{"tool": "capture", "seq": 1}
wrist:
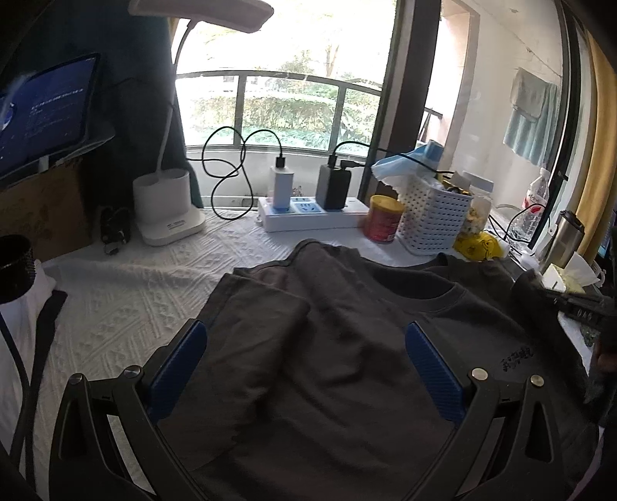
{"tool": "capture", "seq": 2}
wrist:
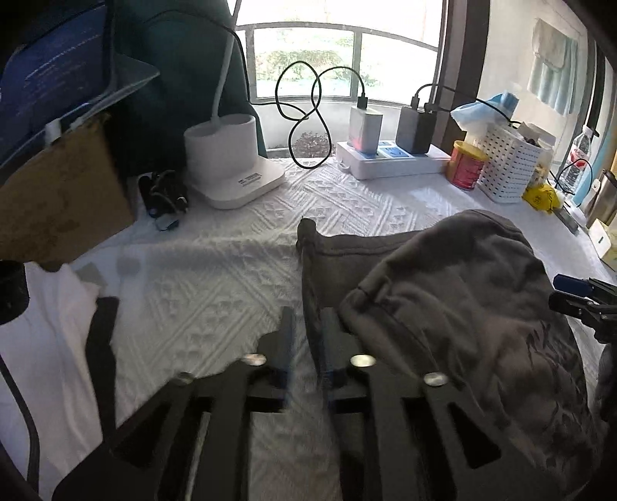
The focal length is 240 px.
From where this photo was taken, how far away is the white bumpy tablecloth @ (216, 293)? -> Approx. 168 mm
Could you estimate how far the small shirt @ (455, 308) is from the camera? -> Approx. 146 mm
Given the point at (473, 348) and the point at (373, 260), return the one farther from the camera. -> The point at (373, 260)
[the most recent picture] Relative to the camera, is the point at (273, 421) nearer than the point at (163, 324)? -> Yes
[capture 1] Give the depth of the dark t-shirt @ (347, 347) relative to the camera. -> Approx. 196 mm
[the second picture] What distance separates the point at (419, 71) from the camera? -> Approx. 1381 mm
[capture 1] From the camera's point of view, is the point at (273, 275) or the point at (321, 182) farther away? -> The point at (321, 182)
